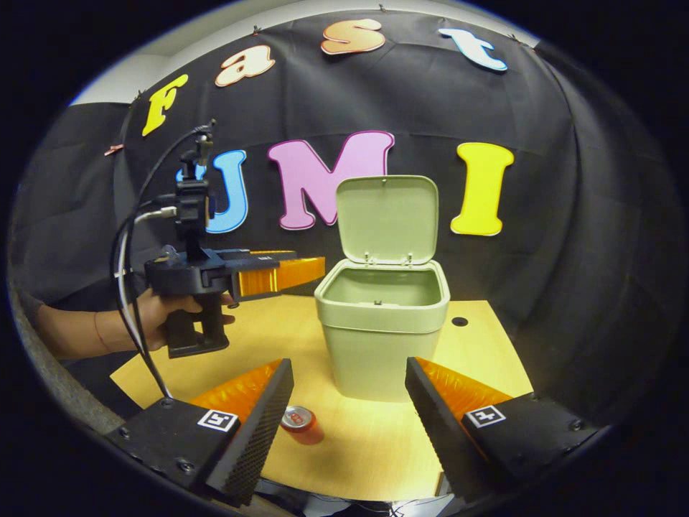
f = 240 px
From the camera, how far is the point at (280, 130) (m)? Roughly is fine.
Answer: 0.55
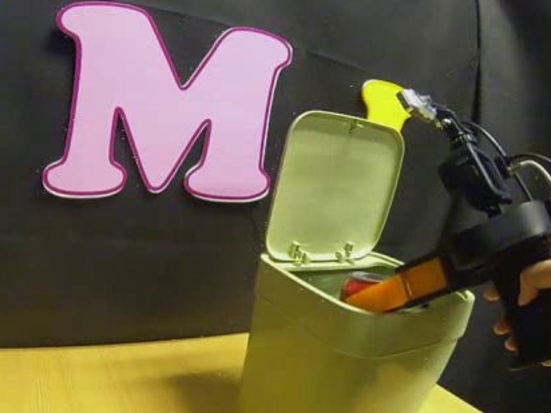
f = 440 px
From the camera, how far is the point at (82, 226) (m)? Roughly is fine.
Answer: 0.56
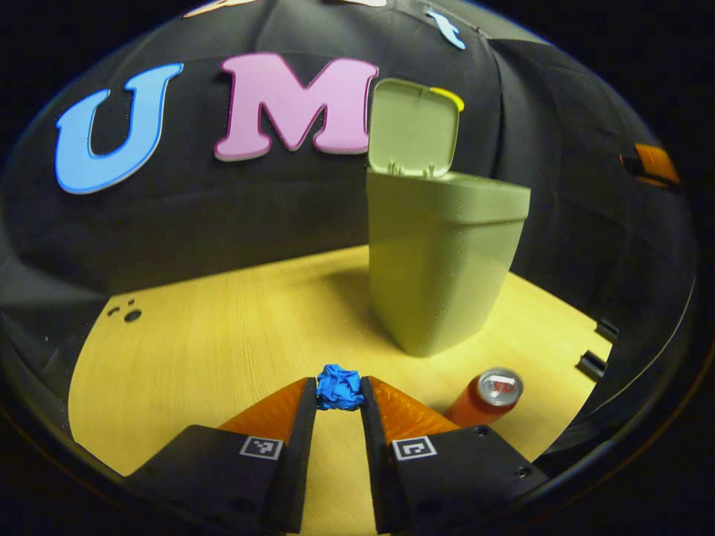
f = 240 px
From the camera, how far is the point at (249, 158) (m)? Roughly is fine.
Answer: 0.40
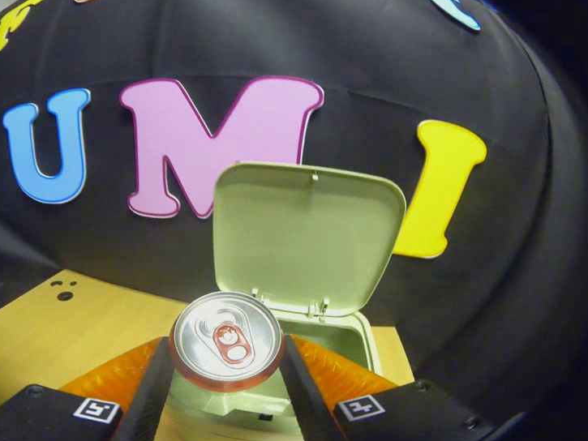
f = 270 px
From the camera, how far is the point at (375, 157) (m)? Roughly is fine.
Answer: 0.42
